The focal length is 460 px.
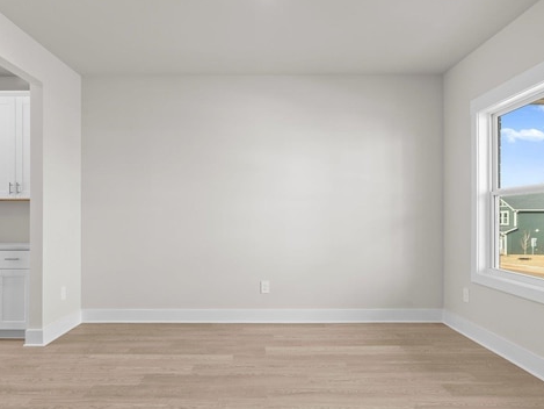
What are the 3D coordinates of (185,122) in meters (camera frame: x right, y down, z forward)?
(-0.95, -0.89, 5.04)

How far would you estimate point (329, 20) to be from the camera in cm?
361

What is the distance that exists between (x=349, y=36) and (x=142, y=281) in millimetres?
3233

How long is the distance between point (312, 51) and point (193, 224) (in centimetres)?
216

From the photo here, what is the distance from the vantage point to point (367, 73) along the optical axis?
5052 mm

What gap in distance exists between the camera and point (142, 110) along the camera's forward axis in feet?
16.5

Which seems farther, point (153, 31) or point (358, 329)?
point (358, 329)

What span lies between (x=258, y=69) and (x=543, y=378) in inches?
144

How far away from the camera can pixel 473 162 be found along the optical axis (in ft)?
14.4

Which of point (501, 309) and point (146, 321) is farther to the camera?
point (146, 321)

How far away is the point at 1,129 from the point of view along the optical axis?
458 centimetres

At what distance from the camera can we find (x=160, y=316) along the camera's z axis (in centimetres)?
497

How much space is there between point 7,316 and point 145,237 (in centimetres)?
150

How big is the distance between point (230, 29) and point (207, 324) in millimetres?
2940

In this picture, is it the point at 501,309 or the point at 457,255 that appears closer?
the point at 501,309

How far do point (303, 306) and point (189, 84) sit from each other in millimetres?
2710

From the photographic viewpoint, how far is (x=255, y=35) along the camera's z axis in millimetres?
3904

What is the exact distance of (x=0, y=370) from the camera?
339 cm

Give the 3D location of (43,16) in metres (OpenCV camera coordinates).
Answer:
(-1.75, -1.44, 3.51)

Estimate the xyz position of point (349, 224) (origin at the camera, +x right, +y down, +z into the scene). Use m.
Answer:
(0.84, 0.22, 5.07)

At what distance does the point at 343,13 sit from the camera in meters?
3.49
